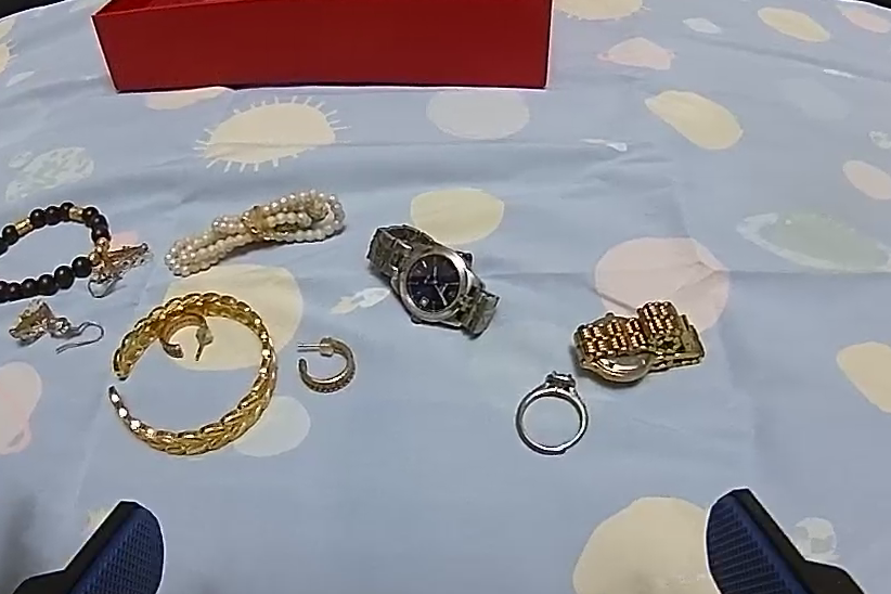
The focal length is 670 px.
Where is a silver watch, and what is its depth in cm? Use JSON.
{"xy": [437, 283], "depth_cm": 21.3}
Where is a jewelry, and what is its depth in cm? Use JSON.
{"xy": [298, 215], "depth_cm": 24.1}
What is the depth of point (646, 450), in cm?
17.7
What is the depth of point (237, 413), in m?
0.194
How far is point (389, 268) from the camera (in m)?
0.222
